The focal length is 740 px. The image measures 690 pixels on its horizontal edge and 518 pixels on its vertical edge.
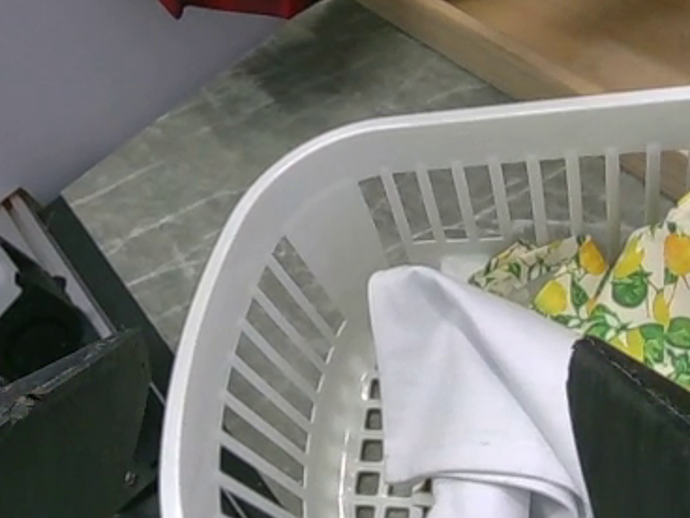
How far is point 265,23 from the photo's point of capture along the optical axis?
804mm

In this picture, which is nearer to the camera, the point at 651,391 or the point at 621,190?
the point at 651,391

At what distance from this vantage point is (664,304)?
378 millimetres

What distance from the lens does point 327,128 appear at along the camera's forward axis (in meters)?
0.686

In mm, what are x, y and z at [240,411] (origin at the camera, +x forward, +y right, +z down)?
(402, -56, 83)

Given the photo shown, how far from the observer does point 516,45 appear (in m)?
0.587

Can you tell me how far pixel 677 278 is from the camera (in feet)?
1.211

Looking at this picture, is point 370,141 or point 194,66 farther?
point 194,66

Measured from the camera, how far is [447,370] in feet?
1.314

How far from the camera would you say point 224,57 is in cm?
80.1

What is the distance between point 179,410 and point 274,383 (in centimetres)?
12.6

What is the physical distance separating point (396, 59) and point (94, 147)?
1.075ft

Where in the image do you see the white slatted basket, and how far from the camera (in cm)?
(327, 171), 44.4 cm

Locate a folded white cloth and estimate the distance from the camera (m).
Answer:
(486, 434), 0.363 m

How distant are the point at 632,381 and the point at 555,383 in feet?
0.805

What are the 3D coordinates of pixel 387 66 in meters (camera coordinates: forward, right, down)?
(0.710, 0.041, -0.185)

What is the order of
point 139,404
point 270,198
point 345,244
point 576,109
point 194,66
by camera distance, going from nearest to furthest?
point 139,404, point 576,109, point 270,198, point 345,244, point 194,66

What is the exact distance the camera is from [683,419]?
95mm

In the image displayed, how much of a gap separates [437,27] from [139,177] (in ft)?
1.050
